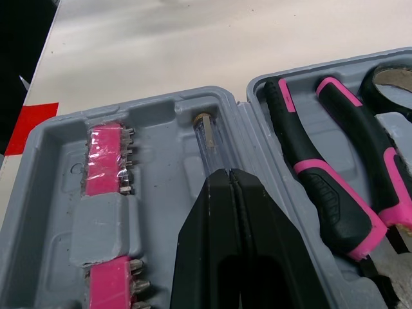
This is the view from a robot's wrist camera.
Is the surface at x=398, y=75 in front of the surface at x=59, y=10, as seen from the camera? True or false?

true

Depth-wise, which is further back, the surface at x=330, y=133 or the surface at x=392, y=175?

surface at x=330, y=133

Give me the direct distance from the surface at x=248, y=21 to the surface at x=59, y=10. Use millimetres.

224

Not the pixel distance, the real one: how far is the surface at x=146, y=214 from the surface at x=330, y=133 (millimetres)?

107

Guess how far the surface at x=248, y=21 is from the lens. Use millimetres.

221

